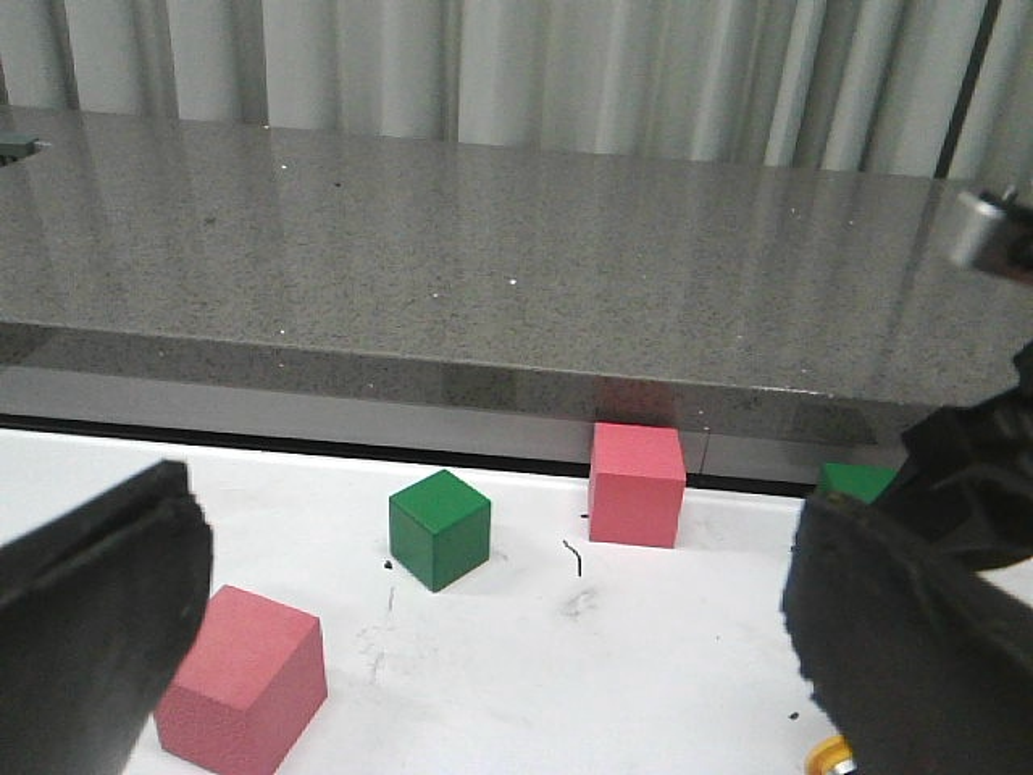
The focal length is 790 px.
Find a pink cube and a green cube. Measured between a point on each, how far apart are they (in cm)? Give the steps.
Pink cube: at (636, 483), depth ~ 52.5 cm
Green cube: at (439, 515), depth ~ 49.3 cm
Gap across the image ~ 12.8 cm
Depth gap = 52.5 - 49.3 = 3.2 cm
Distance = sqrt(gap across the image**2 + depth gap**2) = sqrt(12.8**2 + 3.2**2) = 13.2 cm
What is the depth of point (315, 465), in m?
0.612
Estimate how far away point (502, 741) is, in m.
0.414
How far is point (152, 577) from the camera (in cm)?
8.3
